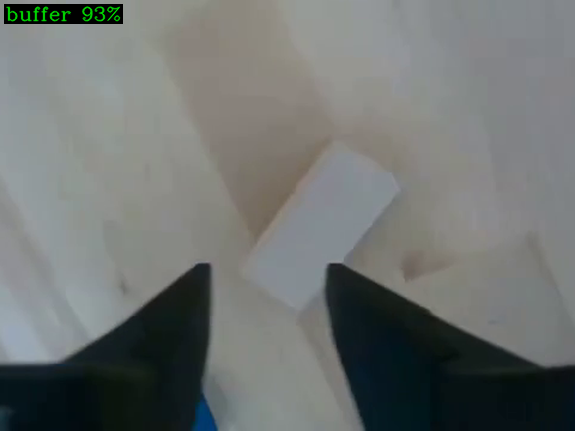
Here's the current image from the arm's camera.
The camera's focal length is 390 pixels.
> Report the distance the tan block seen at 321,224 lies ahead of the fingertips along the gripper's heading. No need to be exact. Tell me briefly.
4 cm along the approach axis.
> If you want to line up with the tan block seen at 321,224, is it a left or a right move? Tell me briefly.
Easy: right.
